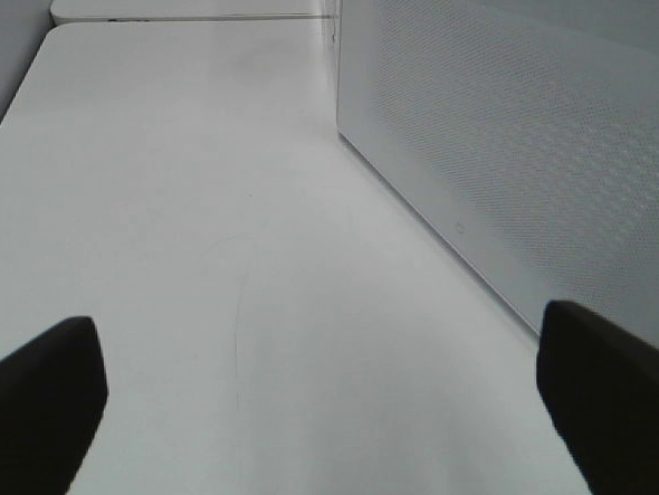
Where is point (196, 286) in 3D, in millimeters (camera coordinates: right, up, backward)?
(-107, -31, -444)

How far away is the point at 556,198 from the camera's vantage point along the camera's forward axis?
1.109 feet

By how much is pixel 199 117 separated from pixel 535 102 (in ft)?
1.212

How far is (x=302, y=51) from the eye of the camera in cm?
66.1

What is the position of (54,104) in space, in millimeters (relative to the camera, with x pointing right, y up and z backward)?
(-300, 156, -596)

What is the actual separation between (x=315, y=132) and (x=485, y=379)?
299 mm

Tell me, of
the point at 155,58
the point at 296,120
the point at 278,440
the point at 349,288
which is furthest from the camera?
the point at 155,58

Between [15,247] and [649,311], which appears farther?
[15,247]

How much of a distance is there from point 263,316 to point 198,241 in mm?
97

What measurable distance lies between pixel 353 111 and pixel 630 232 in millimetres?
277

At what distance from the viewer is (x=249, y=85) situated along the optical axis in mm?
618

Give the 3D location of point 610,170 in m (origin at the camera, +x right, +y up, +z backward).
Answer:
(0.150, 0.041, -0.297)

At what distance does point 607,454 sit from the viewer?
101 millimetres

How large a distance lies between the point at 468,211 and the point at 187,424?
0.252 meters

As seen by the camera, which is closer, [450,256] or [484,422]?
[484,422]

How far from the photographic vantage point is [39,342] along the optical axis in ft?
0.342

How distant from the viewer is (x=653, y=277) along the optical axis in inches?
11.84

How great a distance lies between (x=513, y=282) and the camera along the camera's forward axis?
413 millimetres

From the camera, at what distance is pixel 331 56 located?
0.656 m

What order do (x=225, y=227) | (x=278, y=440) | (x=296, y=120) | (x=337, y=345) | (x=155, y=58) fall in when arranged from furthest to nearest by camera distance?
(x=155, y=58) > (x=296, y=120) > (x=225, y=227) > (x=337, y=345) > (x=278, y=440)

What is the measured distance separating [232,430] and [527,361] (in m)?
0.212

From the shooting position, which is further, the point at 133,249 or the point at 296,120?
the point at 296,120

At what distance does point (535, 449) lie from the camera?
36.4 centimetres
